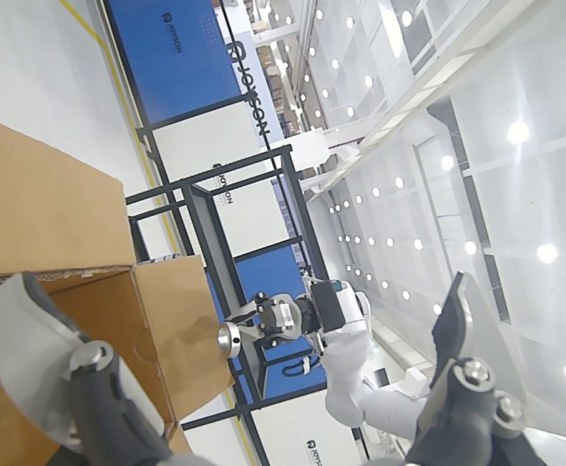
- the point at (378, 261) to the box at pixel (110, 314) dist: 710 cm
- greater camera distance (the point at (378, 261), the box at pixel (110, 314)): the point at (378, 261)
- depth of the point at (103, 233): 39 cm
